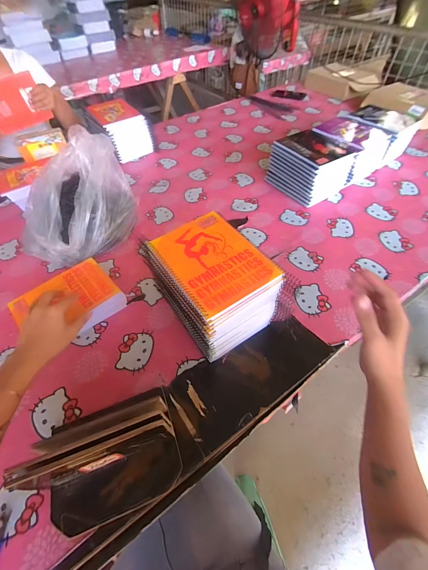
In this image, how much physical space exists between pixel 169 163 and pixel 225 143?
0.896 feet

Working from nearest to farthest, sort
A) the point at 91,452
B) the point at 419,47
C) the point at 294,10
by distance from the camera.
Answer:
the point at 91,452, the point at 419,47, the point at 294,10

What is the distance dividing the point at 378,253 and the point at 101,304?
2.332 feet

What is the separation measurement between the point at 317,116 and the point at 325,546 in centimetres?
187.4

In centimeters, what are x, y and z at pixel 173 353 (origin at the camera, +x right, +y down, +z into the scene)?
(-8.5, 14.4, 54.6)

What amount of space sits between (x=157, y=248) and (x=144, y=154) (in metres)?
0.777

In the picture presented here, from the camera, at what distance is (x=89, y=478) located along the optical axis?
0.414 meters

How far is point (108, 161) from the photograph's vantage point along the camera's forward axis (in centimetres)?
68.9

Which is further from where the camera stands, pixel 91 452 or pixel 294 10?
pixel 294 10

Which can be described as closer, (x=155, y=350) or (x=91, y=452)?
(x=91, y=452)

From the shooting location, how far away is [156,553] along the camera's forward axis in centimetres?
52.7

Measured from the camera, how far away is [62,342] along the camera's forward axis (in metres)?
0.447

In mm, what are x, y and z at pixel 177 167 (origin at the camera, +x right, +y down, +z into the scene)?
(-141, -454, 1006)

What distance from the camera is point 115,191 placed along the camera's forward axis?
0.705 metres

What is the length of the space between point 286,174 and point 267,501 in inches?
53.00

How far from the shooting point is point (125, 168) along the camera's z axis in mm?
1005

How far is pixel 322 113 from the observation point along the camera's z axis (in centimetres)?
125.5

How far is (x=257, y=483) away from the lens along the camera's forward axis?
118.5 centimetres

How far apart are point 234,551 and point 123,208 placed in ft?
2.613

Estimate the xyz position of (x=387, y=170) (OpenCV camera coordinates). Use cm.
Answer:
(62.7, -41.5, 94.4)

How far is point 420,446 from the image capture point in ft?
4.300

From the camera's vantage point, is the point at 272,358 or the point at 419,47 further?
the point at 419,47

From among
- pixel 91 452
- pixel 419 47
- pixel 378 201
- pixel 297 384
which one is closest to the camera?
pixel 91 452
